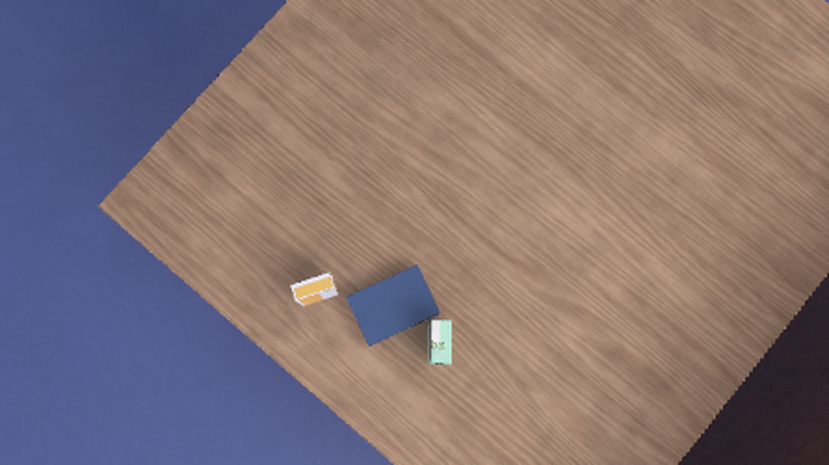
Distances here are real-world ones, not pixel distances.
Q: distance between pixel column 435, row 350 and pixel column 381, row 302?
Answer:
110 mm
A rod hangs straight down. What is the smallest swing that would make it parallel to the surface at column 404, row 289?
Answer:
90 degrees
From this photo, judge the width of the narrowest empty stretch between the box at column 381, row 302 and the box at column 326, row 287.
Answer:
13 mm
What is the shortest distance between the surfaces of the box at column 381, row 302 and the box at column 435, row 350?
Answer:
7 mm
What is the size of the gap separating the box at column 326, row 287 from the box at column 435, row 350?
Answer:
126 mm
